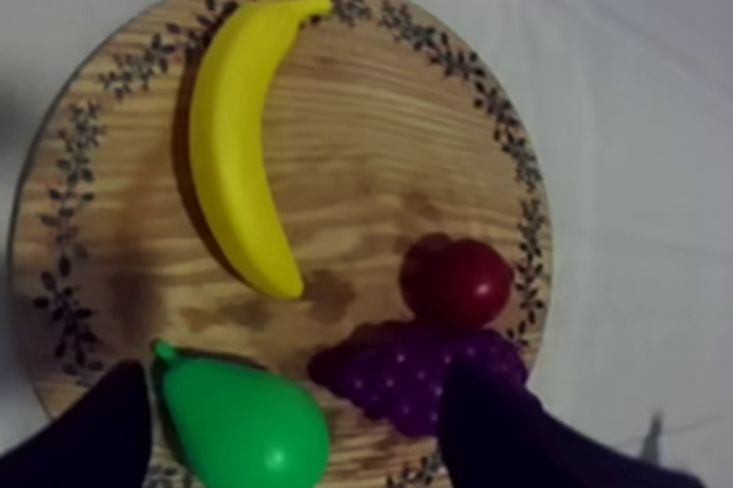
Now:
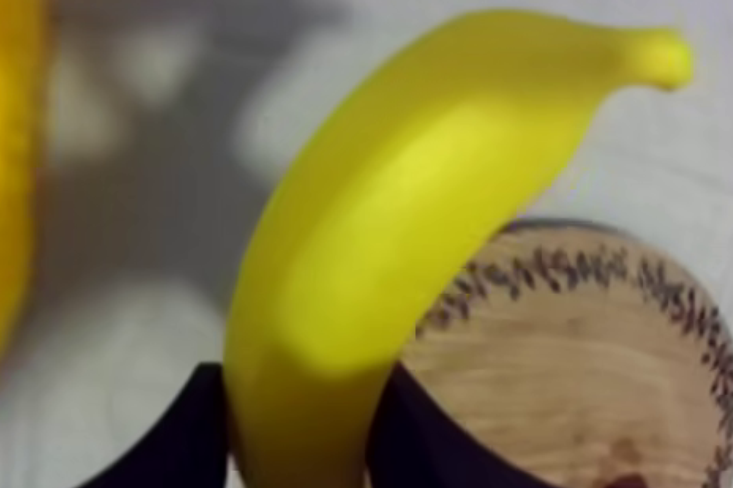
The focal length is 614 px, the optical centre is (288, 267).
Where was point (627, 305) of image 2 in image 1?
[378, 43]
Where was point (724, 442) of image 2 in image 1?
[527, 197]
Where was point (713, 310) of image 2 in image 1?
[471, 55]
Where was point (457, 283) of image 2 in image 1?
[195, 17]
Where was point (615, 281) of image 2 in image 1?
[359, 19]
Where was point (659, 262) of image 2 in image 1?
[402, 3]
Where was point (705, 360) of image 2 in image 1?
[478, 105]
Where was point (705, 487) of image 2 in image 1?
[523, 247]
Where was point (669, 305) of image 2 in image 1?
[423, 47]
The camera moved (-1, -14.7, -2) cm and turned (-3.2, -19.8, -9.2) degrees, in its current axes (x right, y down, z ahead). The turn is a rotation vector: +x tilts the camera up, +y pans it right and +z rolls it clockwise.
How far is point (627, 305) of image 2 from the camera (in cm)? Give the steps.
Match in image 1: (378, 43)
Lens distortion: too large to triangulate
Depth ~ 30.4 cm
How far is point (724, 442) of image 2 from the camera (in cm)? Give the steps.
Match in image 1: (527, 197)
Lens distortion: too large to triangulate
Depth ~ 32.0 cm
